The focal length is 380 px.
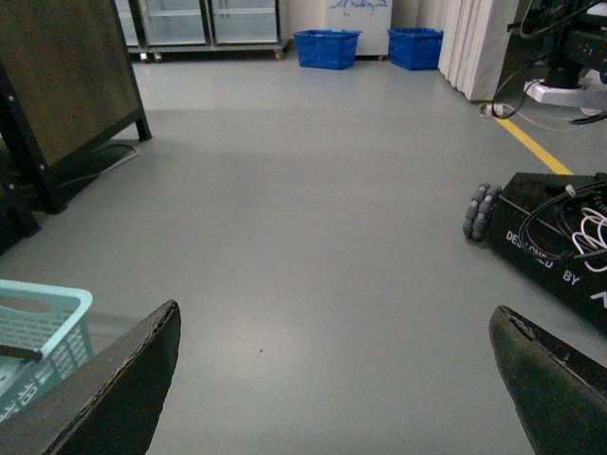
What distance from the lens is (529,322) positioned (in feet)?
0.286

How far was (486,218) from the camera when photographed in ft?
3.224

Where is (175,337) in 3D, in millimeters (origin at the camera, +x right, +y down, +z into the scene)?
(-32, 27, 96)

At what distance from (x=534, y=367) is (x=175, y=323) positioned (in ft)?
0.276

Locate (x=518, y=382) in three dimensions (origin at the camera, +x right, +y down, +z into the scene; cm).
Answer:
(5.0, 3.5, 8.7)

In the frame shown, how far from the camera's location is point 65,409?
0.206 ft

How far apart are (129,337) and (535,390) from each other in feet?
0.292

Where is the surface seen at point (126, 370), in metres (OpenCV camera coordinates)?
(-0.034, 0.027, 0.073)

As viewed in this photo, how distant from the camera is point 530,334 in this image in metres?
0.084

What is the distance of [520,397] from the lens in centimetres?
8.7

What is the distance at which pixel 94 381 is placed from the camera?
0.069 meters

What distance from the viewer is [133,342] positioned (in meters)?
0.079

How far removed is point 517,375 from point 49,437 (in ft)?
0.308

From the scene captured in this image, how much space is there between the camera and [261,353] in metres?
0.737

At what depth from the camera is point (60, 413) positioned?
0.203 feet
